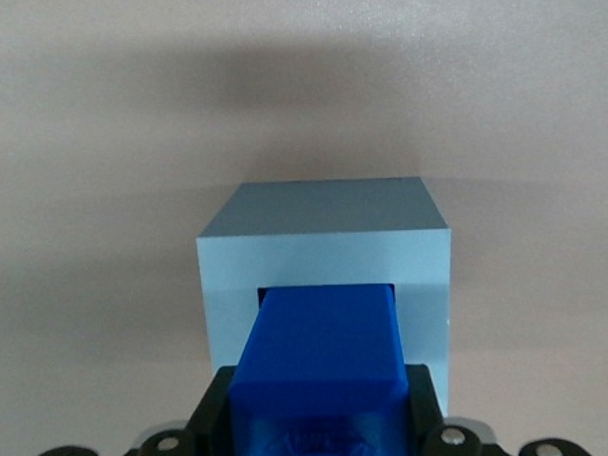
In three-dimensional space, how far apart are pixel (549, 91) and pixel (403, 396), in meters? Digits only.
0.174
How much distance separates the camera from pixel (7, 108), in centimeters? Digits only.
25.6
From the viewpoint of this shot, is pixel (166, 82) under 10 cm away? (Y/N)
N
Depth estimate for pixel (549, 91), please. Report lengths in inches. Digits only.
9.1
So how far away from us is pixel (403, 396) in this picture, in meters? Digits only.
0.121
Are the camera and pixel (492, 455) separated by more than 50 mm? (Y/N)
Y
